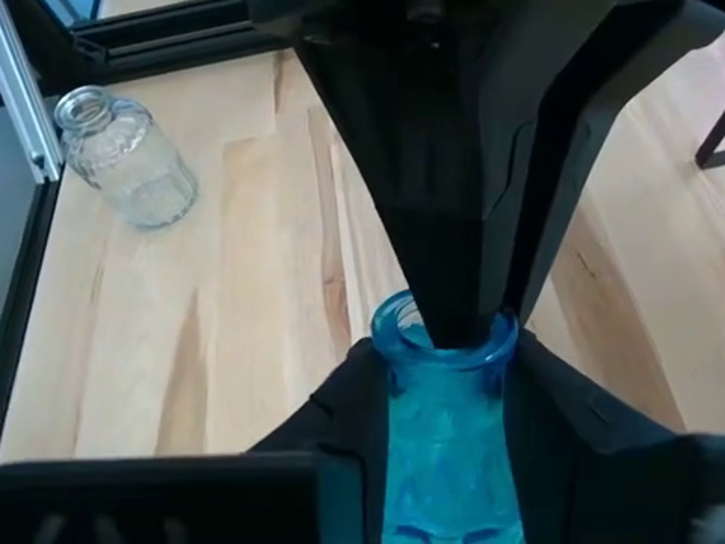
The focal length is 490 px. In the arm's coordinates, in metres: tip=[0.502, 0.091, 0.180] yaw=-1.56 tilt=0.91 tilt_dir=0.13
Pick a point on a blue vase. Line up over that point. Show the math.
Blue vase: pixel (450, 491)
Going straight down, the gripper lands at: (443, 356)
Offset right in the image ≈ 0.000 m
Offset up in the image ≈ -0.027 m
Image right, in the arm's axes = (cos(yaw), sin(yaw)) = (cos(-1.56), sin(-1.56)) = (0.011, -1.000)
Image up, in the arm's axes = (-sin(yaw), cos(yaw)) = (1.000, 0.011)
Move = offset right · image right + offset up · image up = 0.000 · (0.011, -1.000) + (-0.027) · (1.000, 0.011) = (-0.027, 0.000) m
Goal = tip + move = (0.502, 0.091) + (-0.027, 0.000) = (0.475, 0.091) m
Length of the move = √((-0.027)² + 0.000²) = 0.027 m
Lined up already (within 0.02 m)? 0.027 ≥ 0.02, so no
